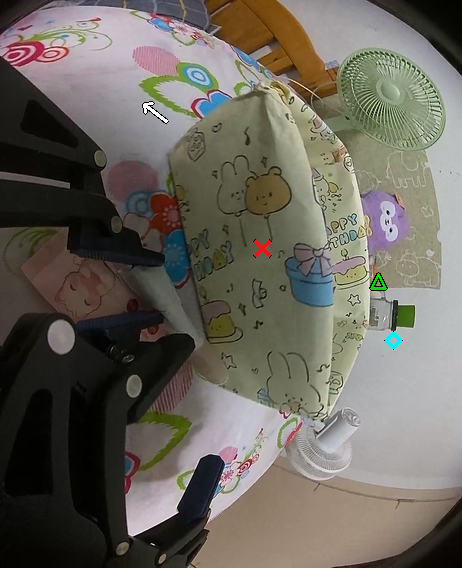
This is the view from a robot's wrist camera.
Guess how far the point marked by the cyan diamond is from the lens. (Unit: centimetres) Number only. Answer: 47.6
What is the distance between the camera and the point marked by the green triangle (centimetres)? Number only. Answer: 47.9
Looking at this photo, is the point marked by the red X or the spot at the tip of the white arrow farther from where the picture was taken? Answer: spot at the tip of the white arrow
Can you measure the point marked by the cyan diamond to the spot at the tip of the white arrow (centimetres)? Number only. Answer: 75.6
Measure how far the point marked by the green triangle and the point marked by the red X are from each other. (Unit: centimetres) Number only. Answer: 57.4
